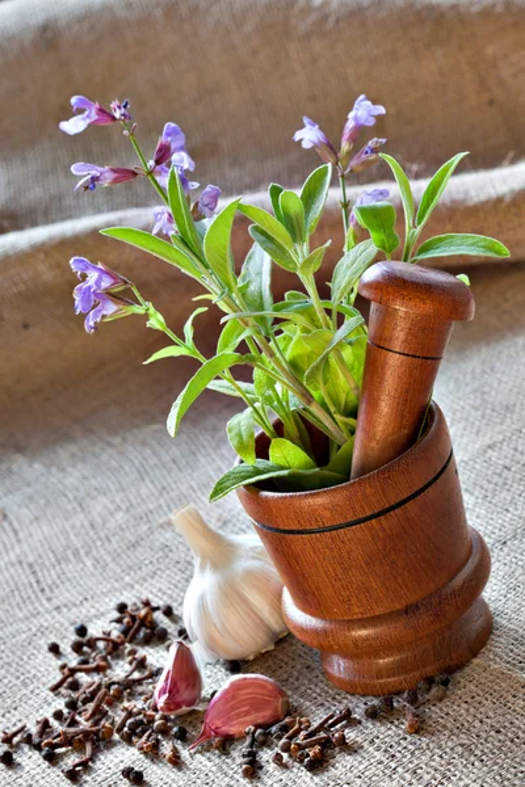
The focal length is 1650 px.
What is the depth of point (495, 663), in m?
0.69
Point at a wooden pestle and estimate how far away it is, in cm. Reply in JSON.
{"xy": [402, 354], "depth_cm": 63.9}
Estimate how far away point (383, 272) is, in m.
0.63
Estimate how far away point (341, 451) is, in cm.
68.5
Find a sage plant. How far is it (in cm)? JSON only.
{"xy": [257, 324], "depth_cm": 65.8}
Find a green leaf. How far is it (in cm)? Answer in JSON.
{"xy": [154, 247], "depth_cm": 64.8}
